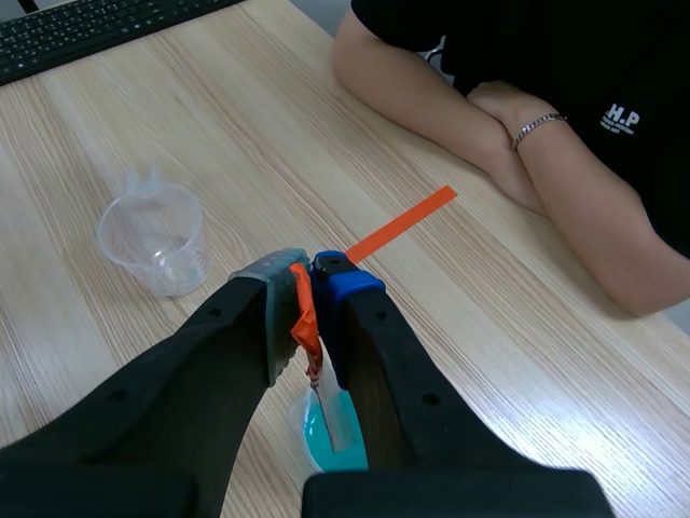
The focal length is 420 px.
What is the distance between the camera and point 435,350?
about 42.5 centimetres
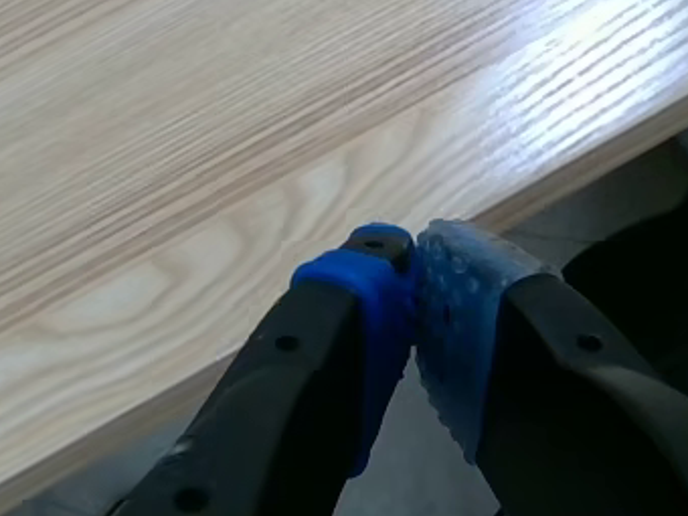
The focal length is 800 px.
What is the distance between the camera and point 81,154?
about 23.0 centimetres
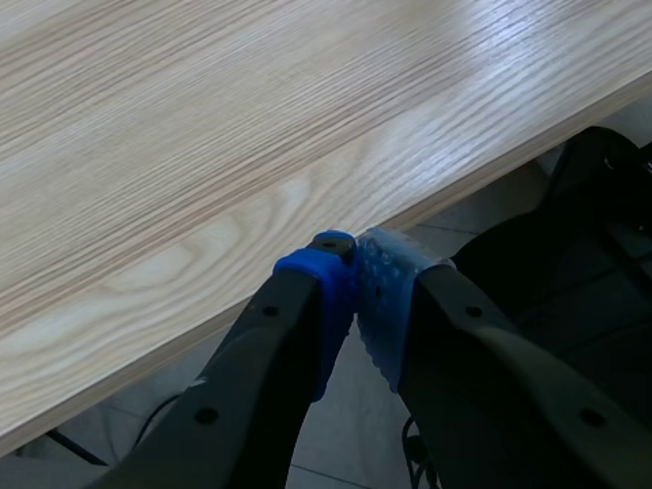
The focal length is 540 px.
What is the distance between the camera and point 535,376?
about 7.2 centimetres
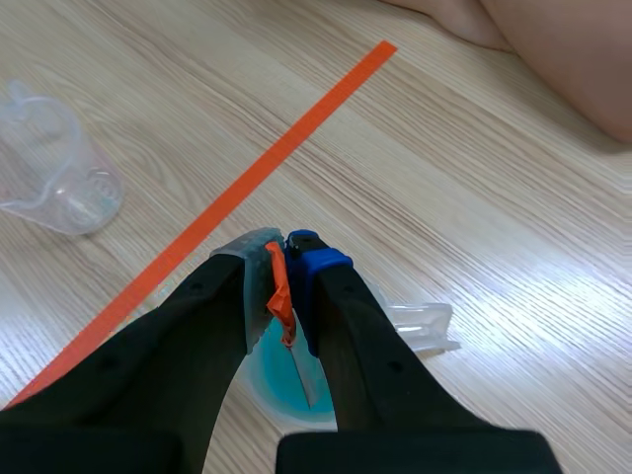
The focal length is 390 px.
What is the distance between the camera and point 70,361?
about 31.1 centimetres
